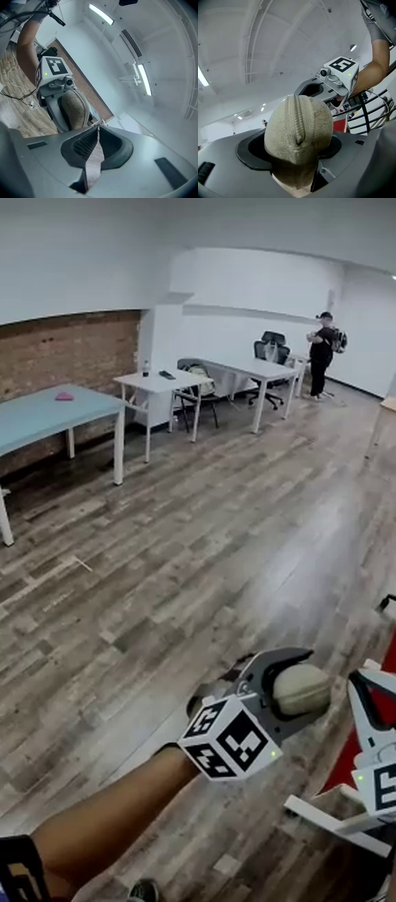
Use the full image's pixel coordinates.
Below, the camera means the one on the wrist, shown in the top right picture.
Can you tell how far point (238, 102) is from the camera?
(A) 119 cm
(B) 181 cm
B
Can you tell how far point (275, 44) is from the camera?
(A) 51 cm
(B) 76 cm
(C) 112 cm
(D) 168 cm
D
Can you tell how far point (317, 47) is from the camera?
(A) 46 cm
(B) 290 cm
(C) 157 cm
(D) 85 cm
B
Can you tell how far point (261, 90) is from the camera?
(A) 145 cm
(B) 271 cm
B
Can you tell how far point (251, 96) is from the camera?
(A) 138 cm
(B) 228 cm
B
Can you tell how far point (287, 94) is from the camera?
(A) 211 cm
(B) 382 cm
B
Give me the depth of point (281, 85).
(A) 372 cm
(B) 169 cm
A
